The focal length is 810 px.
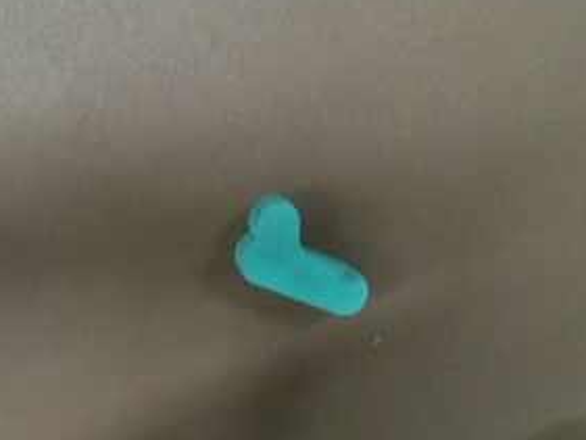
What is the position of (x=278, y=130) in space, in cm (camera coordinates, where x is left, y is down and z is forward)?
(0.3, -1.6, 15.3)

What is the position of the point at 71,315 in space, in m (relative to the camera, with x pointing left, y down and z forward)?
(0.043, 0.018, 0.151)

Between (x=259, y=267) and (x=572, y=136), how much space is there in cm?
6.5

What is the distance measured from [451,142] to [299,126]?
29mm

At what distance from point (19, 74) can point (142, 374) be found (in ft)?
0.202

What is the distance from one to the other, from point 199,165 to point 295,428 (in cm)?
5.7

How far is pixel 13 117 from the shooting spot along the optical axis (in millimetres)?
143

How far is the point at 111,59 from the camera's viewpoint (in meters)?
0.146

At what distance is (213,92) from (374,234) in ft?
0.135

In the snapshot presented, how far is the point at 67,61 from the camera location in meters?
0.144

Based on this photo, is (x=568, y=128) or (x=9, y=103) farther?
(x=568, y=128)

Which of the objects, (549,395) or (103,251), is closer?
(103,251)

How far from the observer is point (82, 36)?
14.4cm

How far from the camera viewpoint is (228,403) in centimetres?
16.0

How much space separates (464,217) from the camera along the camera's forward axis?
0.163 metres

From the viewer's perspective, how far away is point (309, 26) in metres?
0.152

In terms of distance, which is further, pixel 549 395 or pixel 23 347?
pixel 549 395

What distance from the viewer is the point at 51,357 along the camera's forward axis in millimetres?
151

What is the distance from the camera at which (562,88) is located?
163 mm

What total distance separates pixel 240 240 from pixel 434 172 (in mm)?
39

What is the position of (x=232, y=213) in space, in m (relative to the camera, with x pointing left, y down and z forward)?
(0.012, -0.001, 0.154)
